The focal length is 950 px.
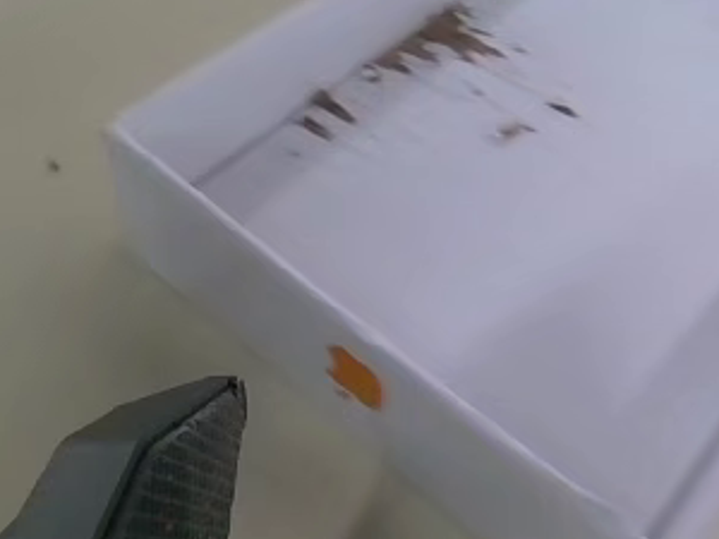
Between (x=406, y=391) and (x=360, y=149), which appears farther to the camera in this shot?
(x=360, y=149)

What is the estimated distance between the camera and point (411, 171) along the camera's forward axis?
17.2cm

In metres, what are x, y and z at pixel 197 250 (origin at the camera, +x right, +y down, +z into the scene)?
(-0.023, -0.003, 0.140)

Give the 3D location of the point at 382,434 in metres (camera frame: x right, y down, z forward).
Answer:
(0.003, 0.024, 0.135)

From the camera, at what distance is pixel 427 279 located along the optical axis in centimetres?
15.8

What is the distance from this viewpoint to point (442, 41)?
195 millimetres

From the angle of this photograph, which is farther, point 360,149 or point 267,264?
point 360,149

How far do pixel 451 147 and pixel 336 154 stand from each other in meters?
0.022

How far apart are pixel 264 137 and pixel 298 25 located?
0.066 ft

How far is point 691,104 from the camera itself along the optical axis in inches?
7.72

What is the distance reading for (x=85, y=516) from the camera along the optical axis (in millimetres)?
69

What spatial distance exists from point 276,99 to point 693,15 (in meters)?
0.105

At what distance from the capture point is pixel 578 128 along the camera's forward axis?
186mm

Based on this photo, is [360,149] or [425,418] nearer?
[425,418]

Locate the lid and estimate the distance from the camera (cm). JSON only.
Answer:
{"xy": [605, 223], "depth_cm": 17.2}

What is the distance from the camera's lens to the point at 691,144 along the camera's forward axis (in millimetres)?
188

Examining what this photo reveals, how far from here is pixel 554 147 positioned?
7.14 inches
